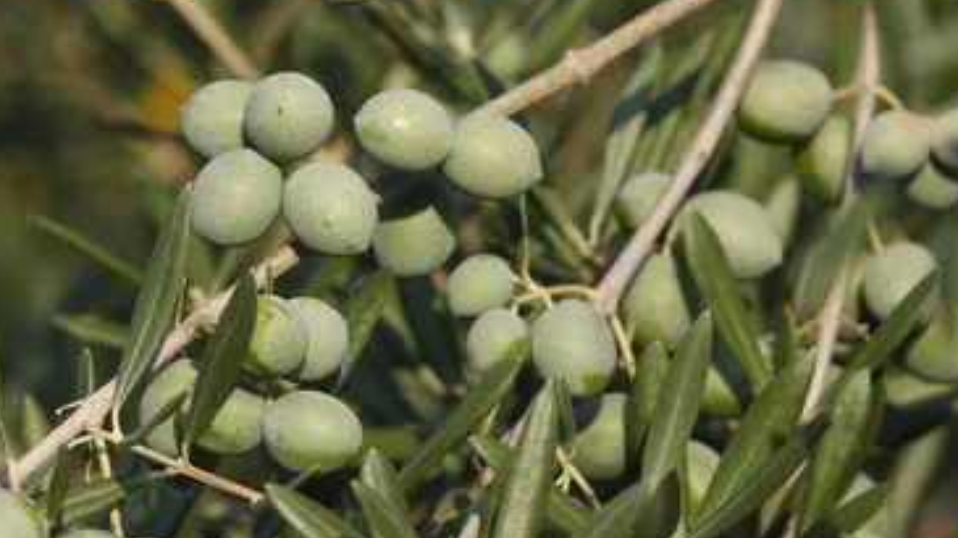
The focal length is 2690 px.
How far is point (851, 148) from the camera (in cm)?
59.3
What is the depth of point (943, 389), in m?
0.588
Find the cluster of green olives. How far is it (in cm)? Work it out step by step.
Position in the image: (334, 185)
Edges: (187, 143), (536, 182)
Size in the image = sqrt((536 - 187)^2 + (182 - 143)^2) = 351 px
Real size ≈ 6.7 cm
Depth = focal length * real size / size in the image = 2690 * 6.7 / 351 = 51.3 cm
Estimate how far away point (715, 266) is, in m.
0.552
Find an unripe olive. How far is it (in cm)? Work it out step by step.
Position in the image: (738, 232)
Edges: (702, 192), (775, 266)
Size in the image = sqrt((775 - 702)^2 + (266 - 192)^2) = 104 px
Real size ≈ 2.2 cm
Depth = focal length * real size / size in the image = 2690 * 2.2 / 104 = 56.9 cm
